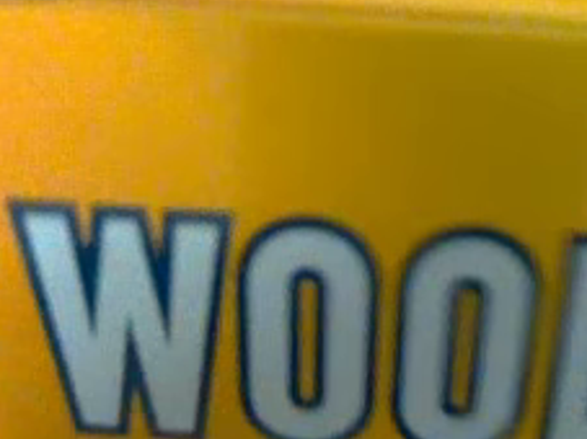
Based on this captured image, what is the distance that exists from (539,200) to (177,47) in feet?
0.060

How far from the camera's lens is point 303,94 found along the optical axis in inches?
1.57

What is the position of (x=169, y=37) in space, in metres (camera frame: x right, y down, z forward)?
(-0.005, -0.008, 0.040)

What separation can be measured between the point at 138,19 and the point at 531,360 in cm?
2.5

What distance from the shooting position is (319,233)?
42 mm

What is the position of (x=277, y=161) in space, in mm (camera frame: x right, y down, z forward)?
(-1, -3, 41)

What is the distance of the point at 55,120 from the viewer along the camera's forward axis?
0.137 ft

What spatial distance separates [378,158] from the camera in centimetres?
4.0

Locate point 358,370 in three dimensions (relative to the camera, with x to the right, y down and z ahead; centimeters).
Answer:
(0.4, 0.8, 4.4)

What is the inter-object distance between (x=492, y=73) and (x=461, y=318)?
1.2cm

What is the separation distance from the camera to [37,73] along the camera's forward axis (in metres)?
0.041

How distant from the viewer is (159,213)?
0.043 m

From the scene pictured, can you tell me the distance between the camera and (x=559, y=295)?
41 mm

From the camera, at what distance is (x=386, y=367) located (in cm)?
4.4

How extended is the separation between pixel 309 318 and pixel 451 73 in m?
0.014

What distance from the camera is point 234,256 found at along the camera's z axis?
4.3cm
